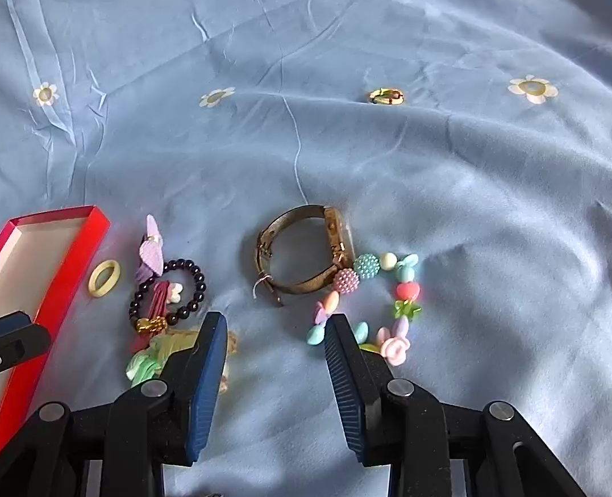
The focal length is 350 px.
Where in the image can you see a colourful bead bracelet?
[370, 303]

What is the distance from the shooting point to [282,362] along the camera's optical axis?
0.170 m

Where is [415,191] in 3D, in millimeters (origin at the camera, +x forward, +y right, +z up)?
(198, 65, 33)

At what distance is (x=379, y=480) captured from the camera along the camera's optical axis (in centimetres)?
11.4

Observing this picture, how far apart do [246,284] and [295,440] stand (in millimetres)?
101

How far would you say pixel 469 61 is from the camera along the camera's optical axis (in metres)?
0.278

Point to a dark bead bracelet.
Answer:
(167, 290)

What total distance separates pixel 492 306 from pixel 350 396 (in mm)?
101

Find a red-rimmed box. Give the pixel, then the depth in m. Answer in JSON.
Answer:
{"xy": [59, 216], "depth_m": 0.319}

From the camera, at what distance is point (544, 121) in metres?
0.202

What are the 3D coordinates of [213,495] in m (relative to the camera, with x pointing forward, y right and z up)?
(0.128, -0.039, -0.116)

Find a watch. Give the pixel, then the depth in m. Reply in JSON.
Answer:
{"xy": [300, 256], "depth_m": 0.210}

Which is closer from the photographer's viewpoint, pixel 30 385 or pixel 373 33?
pixel 30 385

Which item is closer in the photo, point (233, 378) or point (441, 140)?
point (233, 378)

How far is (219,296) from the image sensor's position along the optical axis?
213 mm

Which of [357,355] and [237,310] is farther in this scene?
[237,310]

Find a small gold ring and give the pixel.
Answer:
(387, 96)

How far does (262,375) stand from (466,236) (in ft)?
0.426

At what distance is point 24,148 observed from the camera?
0.447 meters

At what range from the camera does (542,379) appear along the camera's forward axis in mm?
114

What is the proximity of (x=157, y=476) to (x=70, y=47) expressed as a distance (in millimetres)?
613

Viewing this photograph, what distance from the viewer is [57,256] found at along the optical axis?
304 millimetres
